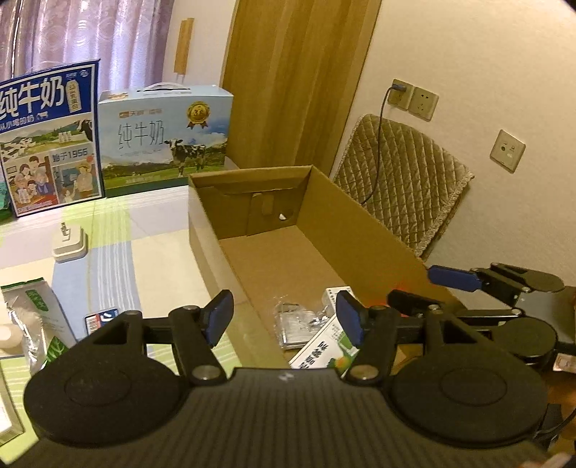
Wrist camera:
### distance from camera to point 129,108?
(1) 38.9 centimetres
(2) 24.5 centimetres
1

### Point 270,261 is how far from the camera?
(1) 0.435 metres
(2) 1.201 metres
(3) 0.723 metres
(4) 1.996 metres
1

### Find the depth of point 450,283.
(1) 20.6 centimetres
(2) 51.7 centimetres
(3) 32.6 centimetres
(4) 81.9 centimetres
1

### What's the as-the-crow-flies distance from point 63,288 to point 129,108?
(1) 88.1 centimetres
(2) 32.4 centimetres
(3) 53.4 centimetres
2

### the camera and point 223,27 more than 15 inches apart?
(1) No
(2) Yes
2

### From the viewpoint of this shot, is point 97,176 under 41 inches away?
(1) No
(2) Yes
2

